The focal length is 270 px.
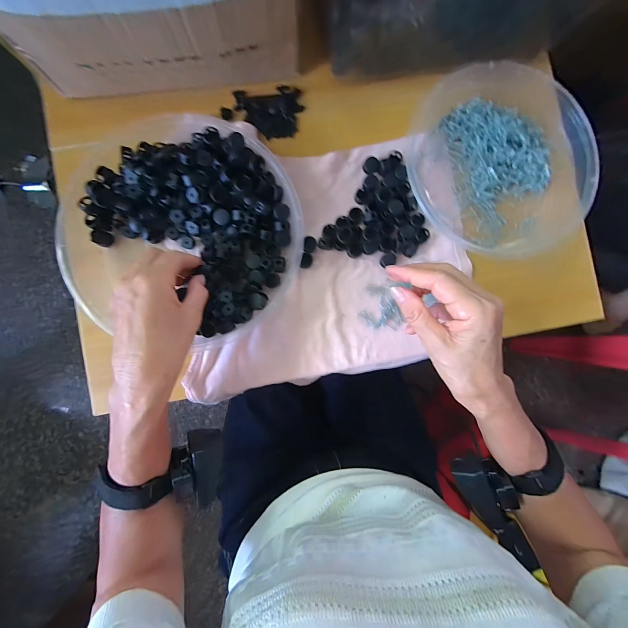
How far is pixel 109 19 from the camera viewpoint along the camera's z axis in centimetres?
22.3

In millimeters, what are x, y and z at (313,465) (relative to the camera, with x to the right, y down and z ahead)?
(-1, 233, 420)

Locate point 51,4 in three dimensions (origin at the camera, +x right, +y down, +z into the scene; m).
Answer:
(-0.202, -0.239, 0.210)

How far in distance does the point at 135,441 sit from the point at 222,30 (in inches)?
14.18

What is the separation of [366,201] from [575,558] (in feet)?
1.288

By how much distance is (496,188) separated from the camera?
0.316 meters

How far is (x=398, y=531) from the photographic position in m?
0.242

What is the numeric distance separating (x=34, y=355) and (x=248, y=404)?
2.505 ft

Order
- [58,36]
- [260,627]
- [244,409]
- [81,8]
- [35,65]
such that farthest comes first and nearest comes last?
[244,409]
[35,65]
[58,36]
[81,8]
[260,627]

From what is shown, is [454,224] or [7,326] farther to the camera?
[7,326]

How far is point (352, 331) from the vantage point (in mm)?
309

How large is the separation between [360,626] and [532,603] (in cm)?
11.2

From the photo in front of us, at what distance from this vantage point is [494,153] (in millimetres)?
306

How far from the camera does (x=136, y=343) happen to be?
20.6cm

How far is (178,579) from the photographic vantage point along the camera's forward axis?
10.43 inches

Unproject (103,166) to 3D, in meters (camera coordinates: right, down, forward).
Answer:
(-0.212, -0.149, 0.275)

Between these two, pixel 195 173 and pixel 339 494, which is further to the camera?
pixel 339 494

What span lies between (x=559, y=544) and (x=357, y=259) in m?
0.331

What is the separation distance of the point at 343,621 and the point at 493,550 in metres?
0.140

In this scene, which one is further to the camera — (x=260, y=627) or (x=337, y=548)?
(x=337, y=548)

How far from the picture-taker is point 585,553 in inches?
9.61

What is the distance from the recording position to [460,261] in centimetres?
31.3

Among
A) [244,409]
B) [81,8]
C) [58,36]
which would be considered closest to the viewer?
[81,8]
